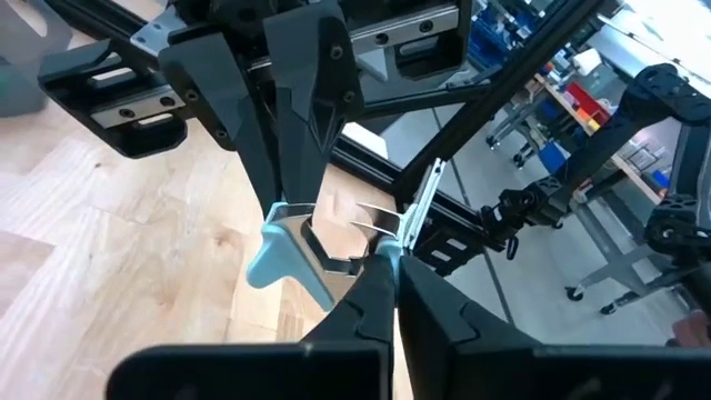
Which one is farther, camera-wise: the stapler remover @ 417,211 or the point at 82,41?
=> stapler remover @ 417,211
is the point at 144,308 closer than 0.6 meters to the camera
=> yep
So which is further, the point at 427,31 or the point at 617,269?
=> point at 617,269
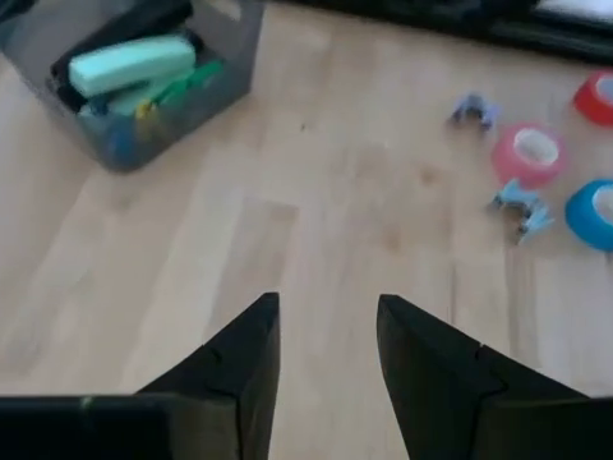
Which one is farther, camera-wise: the point at 340,105 or the point at 507,376?
=> point at 340,105
is the tapes @ 530,151 closer than 0.5 meters to the camera
=> yep
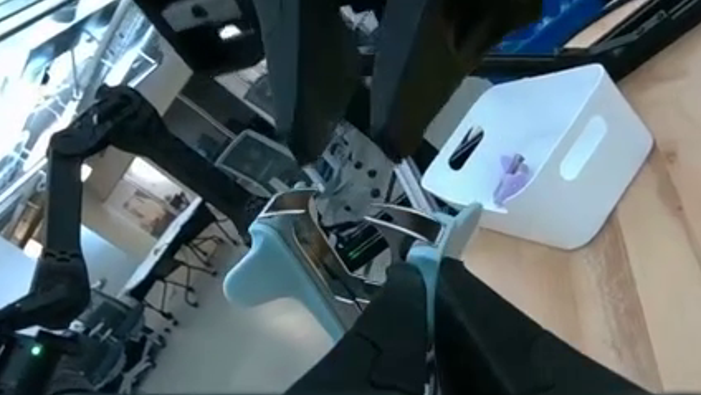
Which one is farther, camera-wise: the point at 634,278 or the remover @ 457,230?
=> point at 634,278
is the point at 81,45 closer than 2 meters to the camera
=> nope
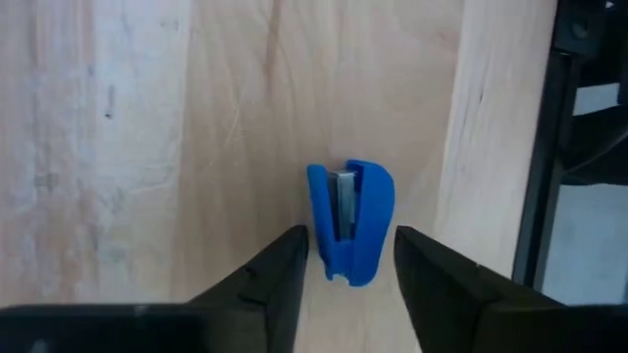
is the small blue stapler @ 350,221 closer than 0.044 meters to the camera
=> nope
